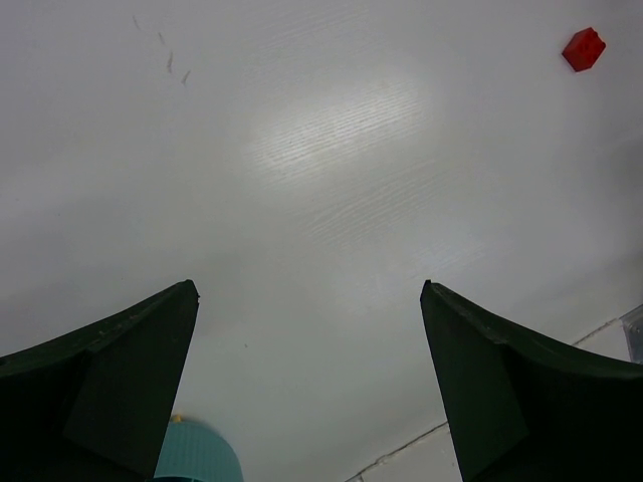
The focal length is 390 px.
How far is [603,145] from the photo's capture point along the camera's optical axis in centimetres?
48.8

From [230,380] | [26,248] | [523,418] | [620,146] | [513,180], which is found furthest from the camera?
[620,146]

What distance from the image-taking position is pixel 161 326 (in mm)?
118

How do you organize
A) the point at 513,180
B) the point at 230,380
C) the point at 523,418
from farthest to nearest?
the point at 513,180 > the point at 230,380 > the point at 523,418

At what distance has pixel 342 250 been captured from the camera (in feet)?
1.352

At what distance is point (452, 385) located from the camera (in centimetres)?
11.4

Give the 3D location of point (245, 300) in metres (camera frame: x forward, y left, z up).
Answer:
(0.392, 0.079, -0.059)

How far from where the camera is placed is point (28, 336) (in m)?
0.343

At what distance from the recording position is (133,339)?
0.329ft

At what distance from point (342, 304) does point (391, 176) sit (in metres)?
0.146

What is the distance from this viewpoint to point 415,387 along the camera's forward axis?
1.519 feet

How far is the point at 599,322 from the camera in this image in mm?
530

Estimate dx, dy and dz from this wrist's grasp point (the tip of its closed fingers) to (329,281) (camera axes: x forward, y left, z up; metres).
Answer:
(0.264, -0.011, -0.023)

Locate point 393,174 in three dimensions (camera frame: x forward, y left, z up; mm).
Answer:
(415, -72, 71)

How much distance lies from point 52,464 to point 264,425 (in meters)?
0.378

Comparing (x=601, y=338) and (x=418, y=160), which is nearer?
(x=418, y=160)

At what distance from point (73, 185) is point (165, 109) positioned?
10.2cm

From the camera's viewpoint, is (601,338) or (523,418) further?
(601,338)

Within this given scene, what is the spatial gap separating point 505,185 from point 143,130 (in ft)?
1.274

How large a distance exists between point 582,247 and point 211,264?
1.502 feet

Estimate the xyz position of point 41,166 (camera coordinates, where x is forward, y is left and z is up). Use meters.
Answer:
(0.327, 0.238, 0.063)

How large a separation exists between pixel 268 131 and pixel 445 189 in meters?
0.202

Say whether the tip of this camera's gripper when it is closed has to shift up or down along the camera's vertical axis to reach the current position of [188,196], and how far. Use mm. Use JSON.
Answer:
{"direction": "up", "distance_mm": 60}

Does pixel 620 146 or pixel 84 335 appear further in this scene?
pixel 620 146

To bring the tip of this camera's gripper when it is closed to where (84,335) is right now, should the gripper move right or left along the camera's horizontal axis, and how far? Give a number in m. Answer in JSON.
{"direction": "left", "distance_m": 0.050}

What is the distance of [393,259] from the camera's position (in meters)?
0.430

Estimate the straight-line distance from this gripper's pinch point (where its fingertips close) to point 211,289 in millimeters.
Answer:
255
